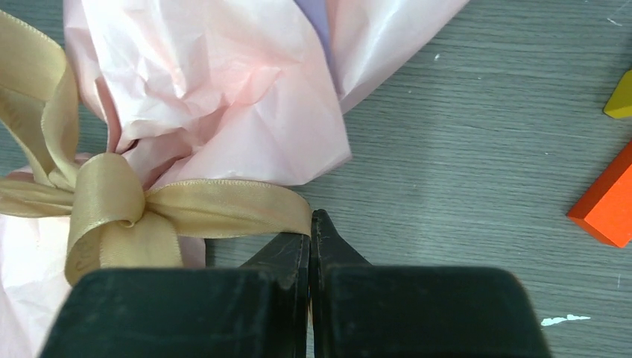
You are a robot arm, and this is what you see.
I want the one farther from the camera, point <39, 112> or point <402, 313>. -> Point <39, 112>
State how much farther from the camera point <436, 251> is than point <483, 288>. In centimetres, please. Round it. -> About 15 centimeters
What is the distance between point <483, 288> and point <402, 313>, measured point to point? In centimetres, please. Round it. -> About 1 centimeter
How far from the camera would you say point <577, 282> is? In centimetres, please. Round it. -> About 18 centimeters
Find the distance between point <320, 184> and the camera. In centimetres, please. Round it. -> About 19 centimeters
Between point <577, 282> and point <39, 112>, how far is it? In centimetres, please. Round it. -> About 28 centimeters
Please give distance of point <566, 175> from point <436, 251>. In centimetres, please. Round it. -> About 8 centimeters
